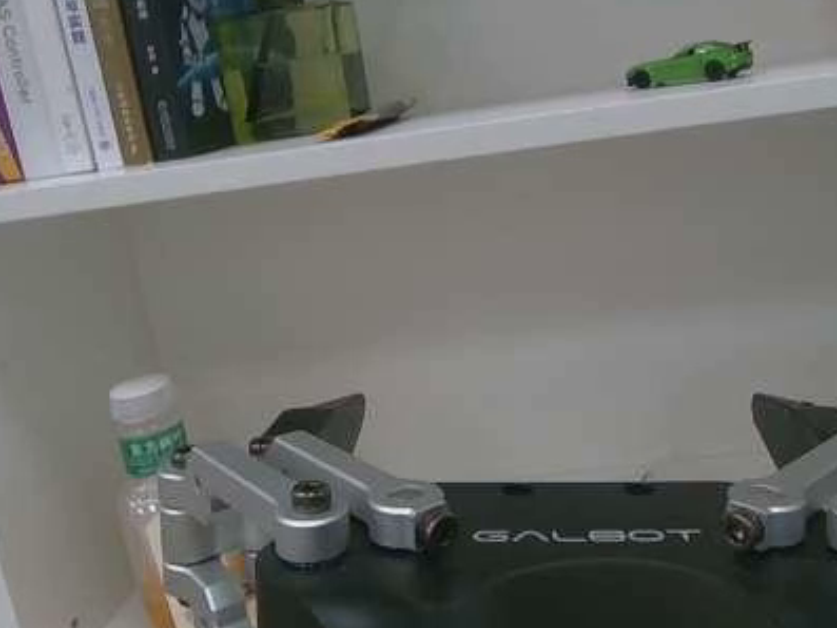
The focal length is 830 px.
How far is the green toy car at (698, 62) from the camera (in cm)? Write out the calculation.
Actual size ≈ 7.7 cm
Endpoints: (632, 70), (754, 57)
Size in the image = √((754 − 632)² + (70 − 57)²) = 123 px
Distance = focal length × actual size ÷ size in the image = 830 × 7.7 ÷ 123 = 52.0 cm
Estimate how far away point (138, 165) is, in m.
0.528
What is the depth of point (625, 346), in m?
0.734
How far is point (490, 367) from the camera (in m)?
0.743
